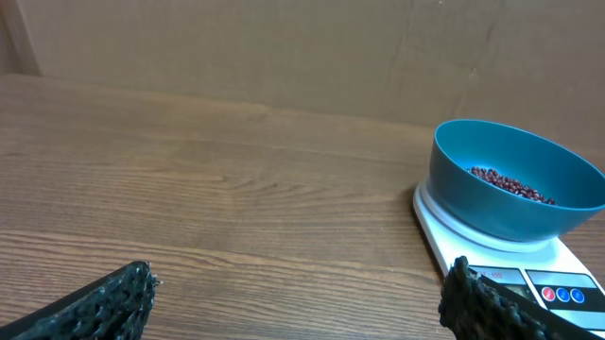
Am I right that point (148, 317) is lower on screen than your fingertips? yes
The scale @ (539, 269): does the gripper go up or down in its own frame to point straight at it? down
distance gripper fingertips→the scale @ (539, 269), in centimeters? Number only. 31.8
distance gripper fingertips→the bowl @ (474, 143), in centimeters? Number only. 37.8
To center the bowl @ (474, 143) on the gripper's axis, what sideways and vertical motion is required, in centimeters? 22.0 to the right, 7.0 down
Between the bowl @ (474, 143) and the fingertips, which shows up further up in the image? the bowl @ (474, 143)
